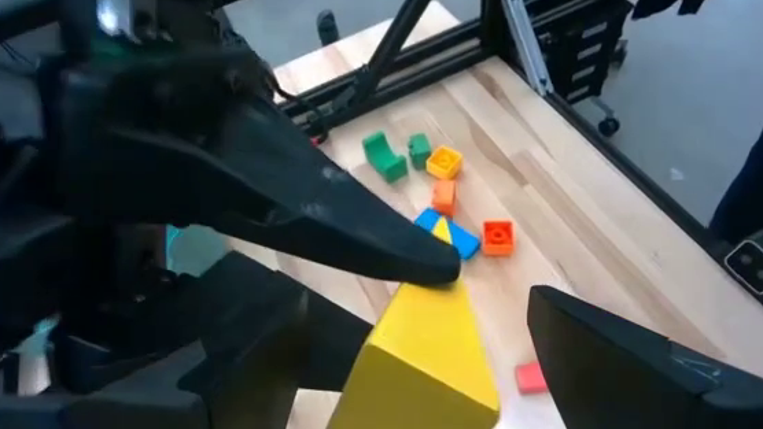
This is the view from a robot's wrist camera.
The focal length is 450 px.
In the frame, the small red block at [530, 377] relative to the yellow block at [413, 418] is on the right.
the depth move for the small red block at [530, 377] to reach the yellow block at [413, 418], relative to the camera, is closer
